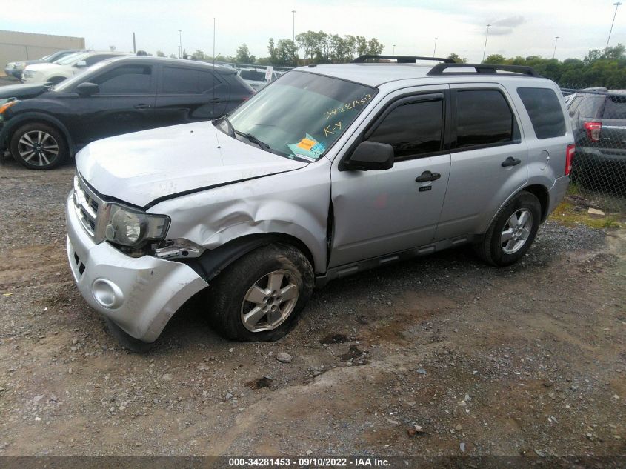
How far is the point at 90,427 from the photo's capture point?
2660 millimetres

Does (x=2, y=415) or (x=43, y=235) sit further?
(x=43, y=235)

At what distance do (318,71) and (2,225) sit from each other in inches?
140

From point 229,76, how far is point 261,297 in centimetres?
602

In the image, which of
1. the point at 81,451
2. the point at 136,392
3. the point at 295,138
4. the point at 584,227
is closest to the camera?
the point at 81,451

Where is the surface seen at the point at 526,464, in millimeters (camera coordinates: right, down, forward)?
(1140, 1231, 2689)

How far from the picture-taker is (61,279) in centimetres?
410

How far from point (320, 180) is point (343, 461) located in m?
1.75

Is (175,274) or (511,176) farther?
(511,176)

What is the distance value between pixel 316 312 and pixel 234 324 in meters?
0.92

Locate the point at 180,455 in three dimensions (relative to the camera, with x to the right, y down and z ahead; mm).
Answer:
(-667, 1111, 2533)

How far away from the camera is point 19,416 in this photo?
8.79 feet

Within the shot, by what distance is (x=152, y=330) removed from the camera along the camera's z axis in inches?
119

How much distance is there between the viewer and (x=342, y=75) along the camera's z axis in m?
4.11

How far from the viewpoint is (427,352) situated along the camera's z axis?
11.9 feet

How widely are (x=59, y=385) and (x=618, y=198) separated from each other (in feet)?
28.4

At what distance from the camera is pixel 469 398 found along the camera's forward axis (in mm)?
3152

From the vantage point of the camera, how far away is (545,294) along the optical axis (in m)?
4.77

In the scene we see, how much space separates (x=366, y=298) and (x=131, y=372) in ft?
6.63

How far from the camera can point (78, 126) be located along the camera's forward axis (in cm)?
751

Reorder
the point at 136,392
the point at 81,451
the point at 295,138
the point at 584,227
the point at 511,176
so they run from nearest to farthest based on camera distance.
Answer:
the point at 81,451
the point at 136,392
the point at 295,138
the point at 511,176
the point at 584,227

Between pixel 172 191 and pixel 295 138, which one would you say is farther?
pixel 295 138

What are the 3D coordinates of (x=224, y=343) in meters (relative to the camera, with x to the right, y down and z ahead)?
(-0.61, 0.75, 3.46)
